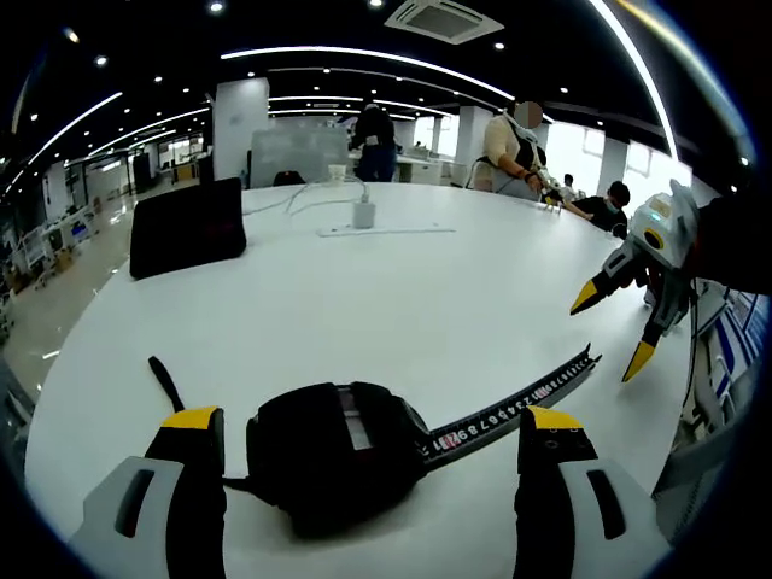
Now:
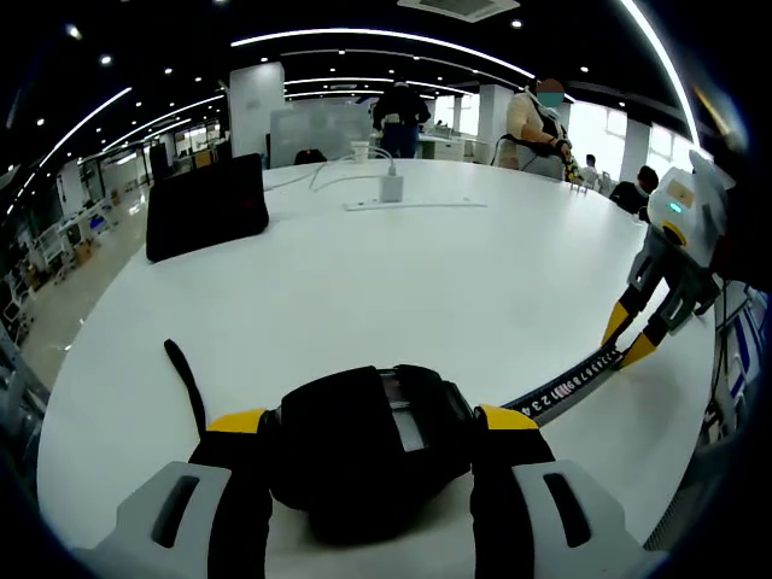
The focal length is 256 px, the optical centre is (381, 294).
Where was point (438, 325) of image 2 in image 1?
[402, 347]
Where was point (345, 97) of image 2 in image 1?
[327, 116]
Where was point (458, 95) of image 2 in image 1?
[438, 117]
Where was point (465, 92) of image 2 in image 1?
[445, 113]
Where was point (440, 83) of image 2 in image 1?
[421, 104]
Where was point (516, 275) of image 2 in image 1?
[480, 299]
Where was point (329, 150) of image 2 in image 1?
[309, 170]
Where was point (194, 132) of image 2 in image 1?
[178, 143]
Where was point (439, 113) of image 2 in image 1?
[418, 135]
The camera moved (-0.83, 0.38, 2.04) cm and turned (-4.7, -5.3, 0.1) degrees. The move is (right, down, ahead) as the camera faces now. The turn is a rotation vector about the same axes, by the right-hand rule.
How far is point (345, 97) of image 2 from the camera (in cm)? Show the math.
In image 1: (327, 116)
Lens distortion: too large to triangulate
Estimated depth: about 501.4 cm
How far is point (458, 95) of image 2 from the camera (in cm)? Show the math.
In image 1: (438, 117)
Lens distortion: too large to triangulate
Estimated depth: about 497.1 cm
